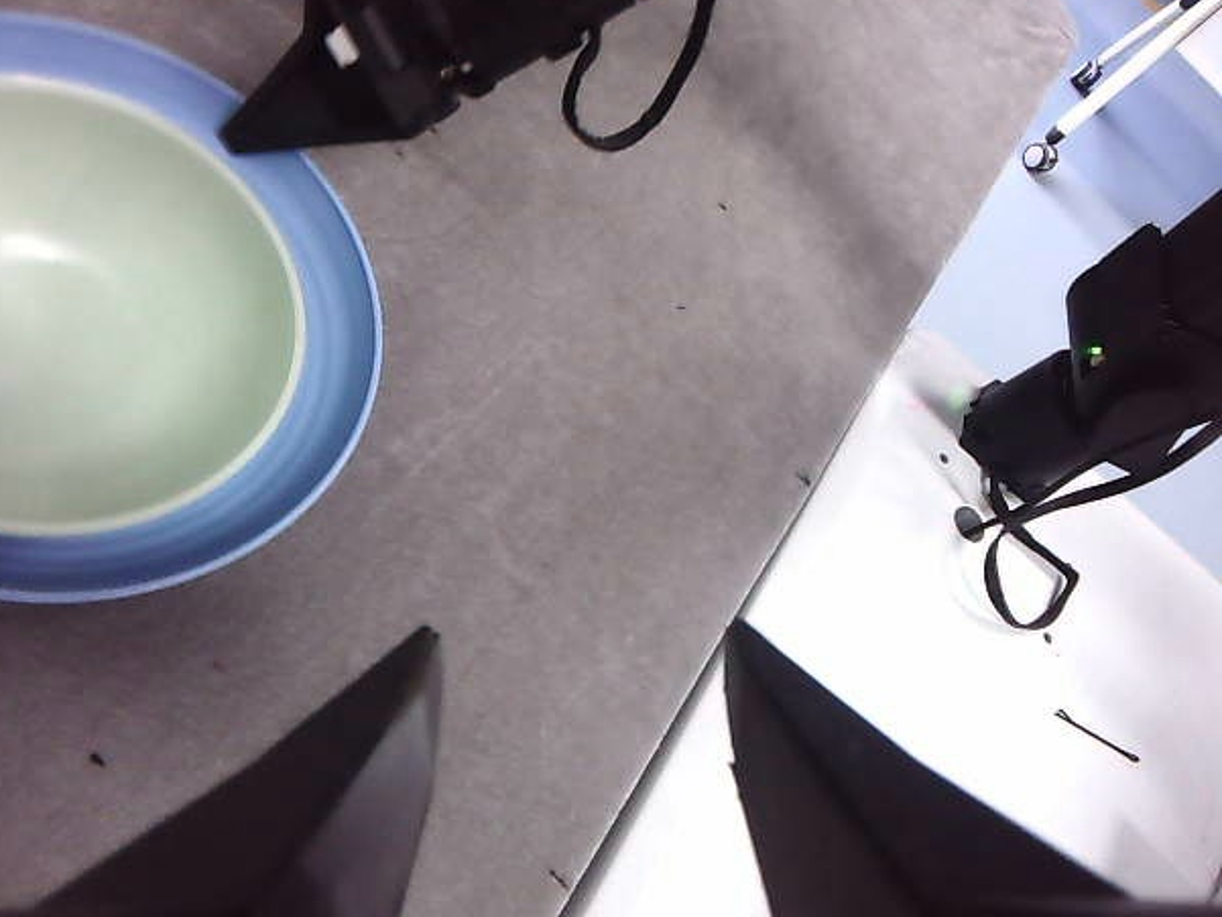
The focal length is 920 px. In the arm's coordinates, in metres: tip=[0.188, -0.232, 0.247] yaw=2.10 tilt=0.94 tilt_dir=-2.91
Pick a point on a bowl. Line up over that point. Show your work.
Bowl: pixel (86, 308)
Going straight down, the gripper lands at: (334, 843)
Gap right in the image ≈ -0.109 m
Gap up in the image ≈ 0.158 m
Image right, in the arm's axes = (cos(yaw), sin(yaw)) = (cos(2.10), sin(2.10)) = (-0.505, 0.863)
Image up, in the arm's axes = (-sin(yaw), cos(yaw)) = (-0.863, -0.505)
Move = gap right × image right + gap up × image up = -0.109 × (-0.505, 0.863) + 0.158 × (-0.863, -0.505) = (-0.081, -0.174) m
Target = tip + move = (0.188, -0.232) + (-0.081, -0.174) = (0.107, -0.406) m
Distance to move = √((-0.081)² + (-0.174)²) = 0.192 m
Lined up already (within 0.02 m)? 0.192 ≥ 0.02, so no
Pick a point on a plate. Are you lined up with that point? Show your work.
Plate: pixel (342, 348)
Going straight down, the gripper lands at: (334, 843)
Gap right in the image ≈ -0.025 m
Gap up in the image ≈ 0.155 m
Image right, in the arm's axes = (cos(yaw), sin(yaw)) = (cos(2.10), sin(2.10)) = (-0.505, 0.863)
Image up, in the arm's axes = (-sin(yaw), cos(yaw)) = (-0.863, -0.505)
Move = gap right × image right + gap up × image up = -0.025 × (-0.505, 0.863) + 0.155 × (-0.863, -0.505) = (-0.121, -0.100) m
Target = tip + move = (0.188, -0.232) + (-0.121, -0.100) = (0.067, -0.332) m
Distance to move = √((-0.121)² + (-0.100)²) = 0.157 m
Lined up (within 0.02 m)? 0.157 ≥ 0.02, so no
